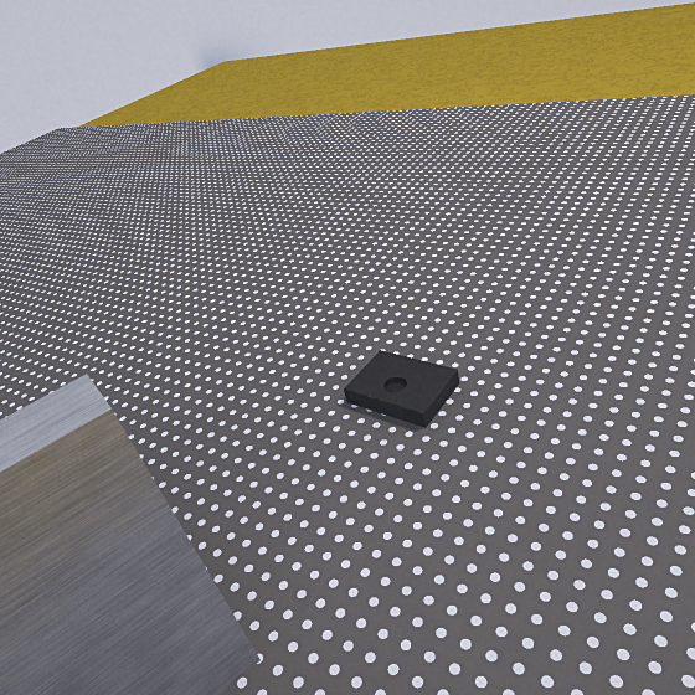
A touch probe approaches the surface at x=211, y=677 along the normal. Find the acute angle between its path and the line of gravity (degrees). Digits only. 90
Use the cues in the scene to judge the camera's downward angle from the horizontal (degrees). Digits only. 35
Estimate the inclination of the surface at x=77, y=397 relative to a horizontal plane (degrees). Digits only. 0
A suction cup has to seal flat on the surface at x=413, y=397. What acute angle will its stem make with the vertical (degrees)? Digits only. 0
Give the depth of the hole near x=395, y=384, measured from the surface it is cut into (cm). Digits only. 0.4
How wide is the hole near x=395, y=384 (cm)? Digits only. 1.6
